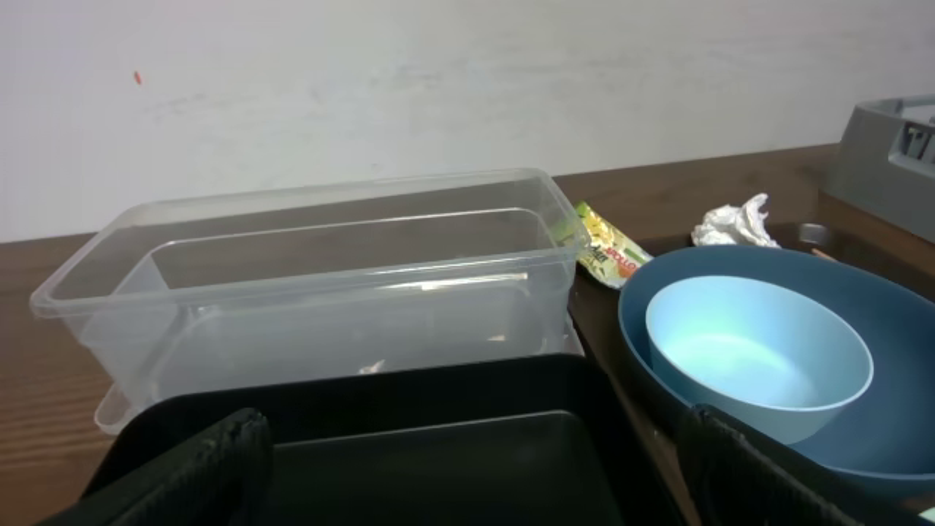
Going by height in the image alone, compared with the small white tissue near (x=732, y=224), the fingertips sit lower.
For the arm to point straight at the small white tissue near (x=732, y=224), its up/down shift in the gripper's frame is 3.3 in down.
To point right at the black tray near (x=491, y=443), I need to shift 0.5 in to the right and 5.9 in down.
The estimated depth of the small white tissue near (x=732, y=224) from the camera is 16.9 in.
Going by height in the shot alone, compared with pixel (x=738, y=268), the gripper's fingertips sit lower.
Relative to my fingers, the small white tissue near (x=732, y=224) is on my right.
